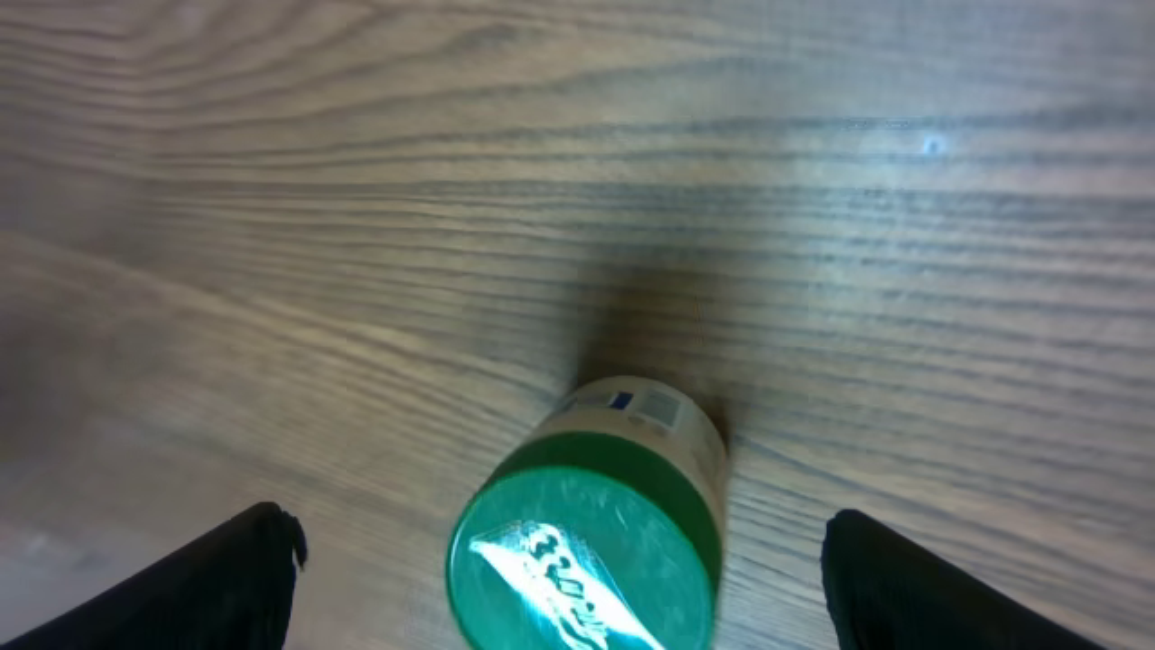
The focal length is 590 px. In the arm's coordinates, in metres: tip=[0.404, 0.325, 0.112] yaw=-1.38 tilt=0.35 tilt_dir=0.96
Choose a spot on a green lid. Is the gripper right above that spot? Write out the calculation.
Green lid: at (583, 567)
Spot straight below the gripper: (618, 441)
Offset right in the picture ≈ -0.005 m
Offset up in the picture ≈ -0.025 m
Picture right, in the arm's axes = (cos(yaw), sin(yaw)) = (cos(-1.38), sin(-1.38)) = (0.190, -0.982)
Picture up, in the arm's axes = (-sin(yaw), cos(yaw)) = (0.982, 0.190)
Move = offset right * picture right + offset up * picture up = -0.005 * (0.190, -0.982) + (-0.025) * (0.982, 0.190) = (-0.026, 0.000) m
Goal = tip + move = (0.404, 0.325) + (-0.026, 0.000) = (0.378, 0.325) m
Length of the move = sqrt((-0.026)^2 + 0.000^2) = 0.026 m
Lined up (within 0.02 m)? 0.026 >= 0.02, so no
